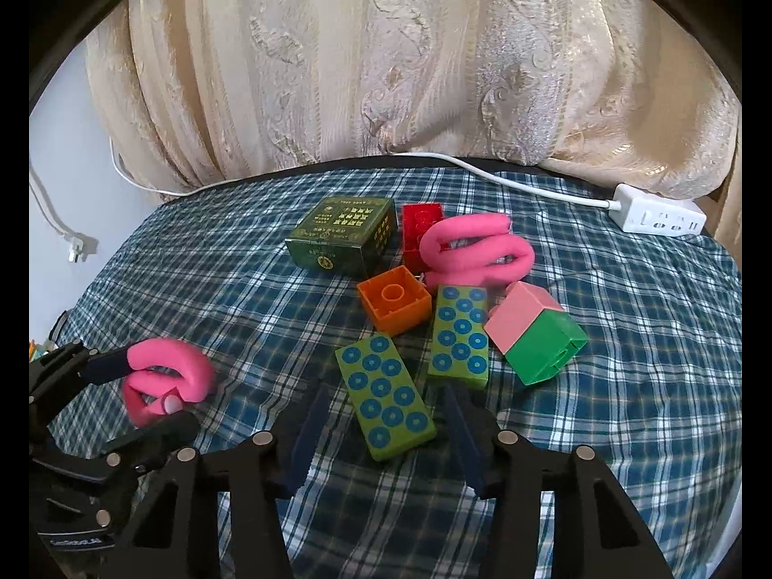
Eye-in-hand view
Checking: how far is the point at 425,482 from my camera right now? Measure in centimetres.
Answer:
It's 10.5 centimeters away.
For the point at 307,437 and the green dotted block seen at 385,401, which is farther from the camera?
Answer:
The green dotted block seen at 385,401 sits farther back.
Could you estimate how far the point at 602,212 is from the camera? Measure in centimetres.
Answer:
21.7 centimeters, roughly.
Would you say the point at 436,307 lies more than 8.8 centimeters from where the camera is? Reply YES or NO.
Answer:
YES.
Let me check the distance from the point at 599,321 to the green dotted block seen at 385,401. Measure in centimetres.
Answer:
That's roughly 14.6 centimeters.
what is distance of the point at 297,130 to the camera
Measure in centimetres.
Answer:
It's roughly 33.9 centimeters from the lens.
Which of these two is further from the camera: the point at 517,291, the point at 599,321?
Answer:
The point at 599,321 is the farther one.
